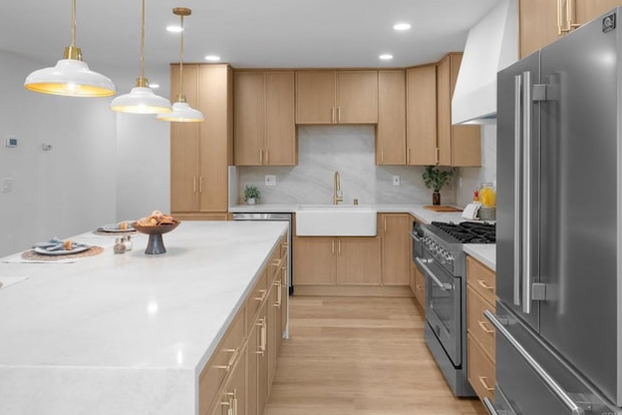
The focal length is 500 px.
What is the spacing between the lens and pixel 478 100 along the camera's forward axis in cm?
303

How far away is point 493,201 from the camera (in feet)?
12.1

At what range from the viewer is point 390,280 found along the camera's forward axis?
4.99 meters

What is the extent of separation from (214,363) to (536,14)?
67.9 inches

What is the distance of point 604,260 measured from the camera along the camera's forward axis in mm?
1113

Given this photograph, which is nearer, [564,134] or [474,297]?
[564,134]

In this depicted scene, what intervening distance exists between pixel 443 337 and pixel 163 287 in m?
1.93

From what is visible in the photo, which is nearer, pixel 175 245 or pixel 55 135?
pixel 175 245

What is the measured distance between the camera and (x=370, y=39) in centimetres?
415

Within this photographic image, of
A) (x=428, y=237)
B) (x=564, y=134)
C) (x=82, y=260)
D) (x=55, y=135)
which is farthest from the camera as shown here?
(x=55, y=135)

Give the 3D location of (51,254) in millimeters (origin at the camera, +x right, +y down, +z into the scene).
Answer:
(-1194, 218, 2304)

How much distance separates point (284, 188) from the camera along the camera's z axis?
223 inches

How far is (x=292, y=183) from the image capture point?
223 inches

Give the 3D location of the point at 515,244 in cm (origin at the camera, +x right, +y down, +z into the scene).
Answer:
(66, 12, 160)

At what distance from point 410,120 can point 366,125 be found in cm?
55

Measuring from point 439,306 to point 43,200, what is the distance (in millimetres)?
4374

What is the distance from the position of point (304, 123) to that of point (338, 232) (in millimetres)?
1218

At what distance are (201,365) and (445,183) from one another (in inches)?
185

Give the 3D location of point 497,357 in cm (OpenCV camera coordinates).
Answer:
(71, 57, 190)

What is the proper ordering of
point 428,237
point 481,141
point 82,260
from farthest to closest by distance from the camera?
1. point 481,141
2. point 428,237
3. point 82,260

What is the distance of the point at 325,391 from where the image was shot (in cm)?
285

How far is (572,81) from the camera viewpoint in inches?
49.9
